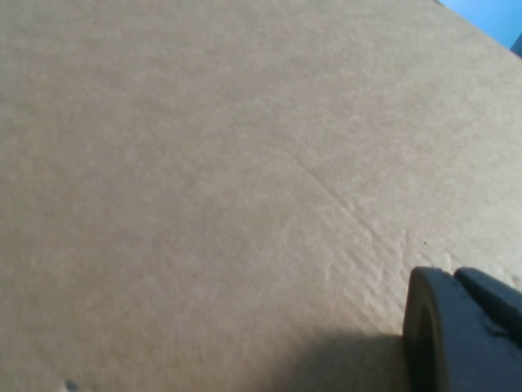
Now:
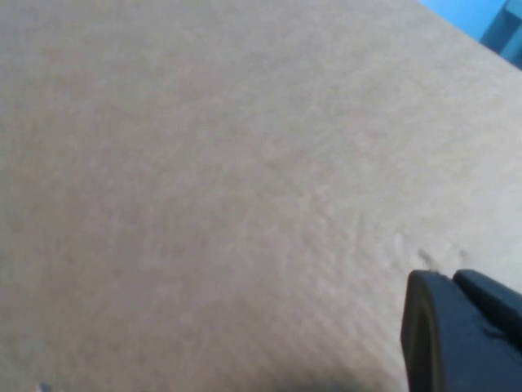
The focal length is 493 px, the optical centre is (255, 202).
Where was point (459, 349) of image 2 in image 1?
on the gripper
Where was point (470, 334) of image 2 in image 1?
on the gripper
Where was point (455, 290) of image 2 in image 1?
on the gripper
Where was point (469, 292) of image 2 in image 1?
on the gripper
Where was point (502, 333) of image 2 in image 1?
on the gripper
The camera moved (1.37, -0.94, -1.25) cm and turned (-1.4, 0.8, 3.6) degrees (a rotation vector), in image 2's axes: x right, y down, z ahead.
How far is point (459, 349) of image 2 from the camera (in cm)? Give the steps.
Same point in image 1: it moves with the camera, so can't triangulate
Estimated depth ≈ 8.1 cm
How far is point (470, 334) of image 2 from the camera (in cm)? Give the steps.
Same point in image 1: it moves with the camera, so can't triangulate
Estimated depth ≈ 8.6 cm
